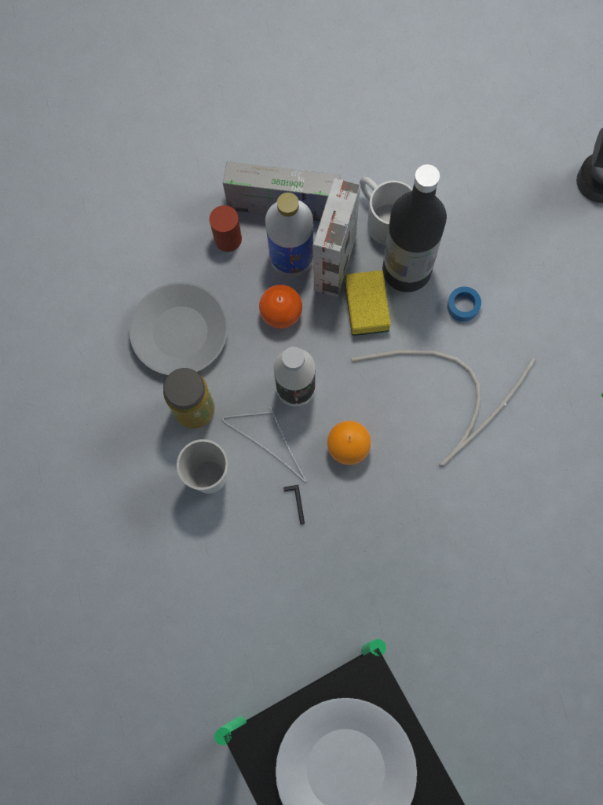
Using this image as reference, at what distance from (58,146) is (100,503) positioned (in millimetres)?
585

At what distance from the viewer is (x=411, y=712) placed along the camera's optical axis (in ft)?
3.673

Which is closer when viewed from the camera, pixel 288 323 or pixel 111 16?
pixel 288 323

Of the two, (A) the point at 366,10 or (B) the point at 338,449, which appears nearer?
(B) the point at 338,449

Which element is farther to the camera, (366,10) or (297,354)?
(366,10)

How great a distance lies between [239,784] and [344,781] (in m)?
0.286

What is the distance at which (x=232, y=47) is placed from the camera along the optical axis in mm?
1627

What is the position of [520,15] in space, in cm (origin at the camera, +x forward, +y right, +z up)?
(163.2, 36.2, 63.9)

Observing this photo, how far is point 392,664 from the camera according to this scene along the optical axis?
137.1 centimetres

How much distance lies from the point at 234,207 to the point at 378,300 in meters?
0.275

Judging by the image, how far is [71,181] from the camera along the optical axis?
1570 mm

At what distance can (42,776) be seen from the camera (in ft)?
4.402

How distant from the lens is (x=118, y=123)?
1.595m

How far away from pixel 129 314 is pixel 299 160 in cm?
36.6

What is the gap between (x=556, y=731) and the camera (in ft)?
4.410

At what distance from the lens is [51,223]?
1.552 m

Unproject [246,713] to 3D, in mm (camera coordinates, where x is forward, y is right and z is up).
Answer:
(1358, -75, -427)
